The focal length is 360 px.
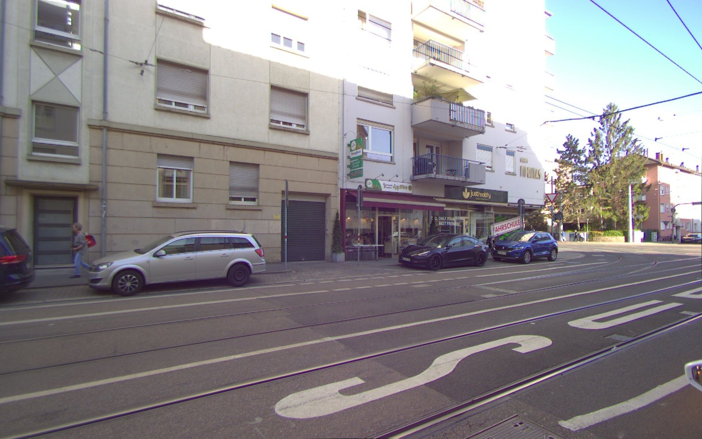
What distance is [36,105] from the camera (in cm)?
1278

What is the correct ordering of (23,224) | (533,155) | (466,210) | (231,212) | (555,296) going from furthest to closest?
(533,155), (466,210), (231,212), (23,224), (555,296)

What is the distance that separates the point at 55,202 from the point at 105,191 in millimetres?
1465

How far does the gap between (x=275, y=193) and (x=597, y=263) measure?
13.8 m

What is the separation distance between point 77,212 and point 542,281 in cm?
1424

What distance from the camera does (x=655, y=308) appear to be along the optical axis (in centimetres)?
666

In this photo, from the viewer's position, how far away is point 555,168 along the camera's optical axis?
58553mm

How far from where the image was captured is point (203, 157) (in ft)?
44.0

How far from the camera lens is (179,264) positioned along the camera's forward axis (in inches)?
371

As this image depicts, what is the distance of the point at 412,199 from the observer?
18.1 m

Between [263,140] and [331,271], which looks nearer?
[331,271]

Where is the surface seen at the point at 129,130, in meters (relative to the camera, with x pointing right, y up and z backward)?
(-7.54, 2.97, -12.11)

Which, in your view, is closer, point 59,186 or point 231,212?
point 59,186

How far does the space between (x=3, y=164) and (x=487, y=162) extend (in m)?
22.6

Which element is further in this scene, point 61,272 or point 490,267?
point 490,267

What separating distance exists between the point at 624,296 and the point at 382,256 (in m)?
10.7

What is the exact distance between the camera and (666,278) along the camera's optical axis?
10.7 metres

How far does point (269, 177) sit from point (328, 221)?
333cm

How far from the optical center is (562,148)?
2324 inches

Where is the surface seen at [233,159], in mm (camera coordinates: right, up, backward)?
(-4735, 2375, -14181)

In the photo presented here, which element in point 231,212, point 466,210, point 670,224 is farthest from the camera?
point 670,224

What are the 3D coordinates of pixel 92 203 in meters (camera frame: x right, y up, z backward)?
(-8.40, 0.56, -11.56)

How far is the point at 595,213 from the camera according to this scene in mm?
64522
